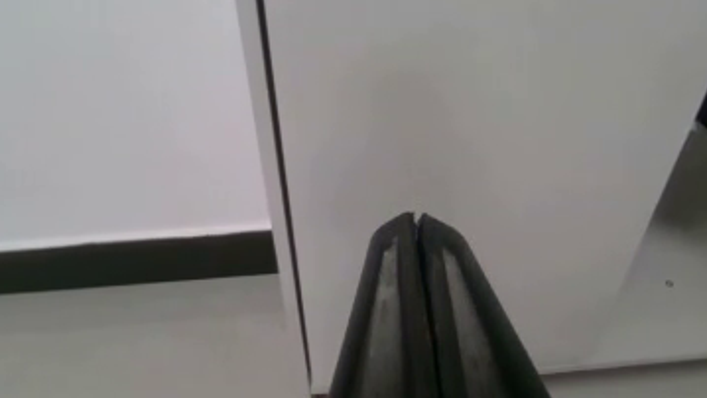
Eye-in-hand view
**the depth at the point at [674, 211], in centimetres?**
Roughly 65.9 centimetres.

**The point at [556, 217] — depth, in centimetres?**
Roughly 41.2 centimetres.

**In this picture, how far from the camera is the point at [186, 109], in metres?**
Roughly 0.631 metres.

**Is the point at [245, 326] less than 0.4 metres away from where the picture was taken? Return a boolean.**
False

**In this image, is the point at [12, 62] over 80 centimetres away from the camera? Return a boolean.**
False

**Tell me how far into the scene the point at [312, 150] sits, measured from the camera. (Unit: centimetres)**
Roughly 35.4 centimetres.

